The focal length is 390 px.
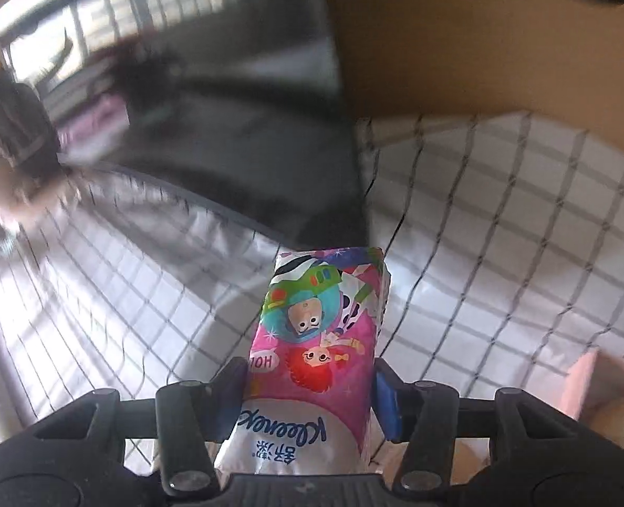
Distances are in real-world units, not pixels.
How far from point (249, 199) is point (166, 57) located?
0.489 feet

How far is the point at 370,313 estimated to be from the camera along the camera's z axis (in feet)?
0.44

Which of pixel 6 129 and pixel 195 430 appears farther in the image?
pixel 6 129

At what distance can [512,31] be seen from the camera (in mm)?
219

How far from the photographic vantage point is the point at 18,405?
1.523 feet

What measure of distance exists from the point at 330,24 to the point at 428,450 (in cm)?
18.2

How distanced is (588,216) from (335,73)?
0.24 meters

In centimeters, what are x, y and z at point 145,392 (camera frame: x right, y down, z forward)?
(-20.1, 16.6, 42.1)

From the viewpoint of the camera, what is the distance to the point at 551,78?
0.739ft

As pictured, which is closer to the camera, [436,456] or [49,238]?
[436,456]

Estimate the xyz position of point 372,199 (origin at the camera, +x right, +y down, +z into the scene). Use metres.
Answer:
(0.064, -0.057, 0.409)

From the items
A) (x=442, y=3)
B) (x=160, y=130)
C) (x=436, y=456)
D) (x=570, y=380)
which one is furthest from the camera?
(x=160, y=130)

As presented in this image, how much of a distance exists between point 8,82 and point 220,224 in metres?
0.60

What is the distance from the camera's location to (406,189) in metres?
0.38

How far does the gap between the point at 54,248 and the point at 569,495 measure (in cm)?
74.9

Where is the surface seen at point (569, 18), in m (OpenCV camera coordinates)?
(0.169, -0.157, 0.181)

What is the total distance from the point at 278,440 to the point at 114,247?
19.88 inches

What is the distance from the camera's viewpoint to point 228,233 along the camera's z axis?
50.2 centimetres

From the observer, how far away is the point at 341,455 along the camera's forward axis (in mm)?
103

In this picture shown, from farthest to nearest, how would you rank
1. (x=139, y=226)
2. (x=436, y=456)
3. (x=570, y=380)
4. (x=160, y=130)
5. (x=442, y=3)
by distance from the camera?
(x=139, y=226)
(x=160, y=130)
(x=570, y=380)
(x=442, y=3)
(x=436, y=456)

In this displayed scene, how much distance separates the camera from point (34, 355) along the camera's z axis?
51.5 centimetres

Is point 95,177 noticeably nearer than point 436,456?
No

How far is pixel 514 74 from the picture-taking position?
245mm
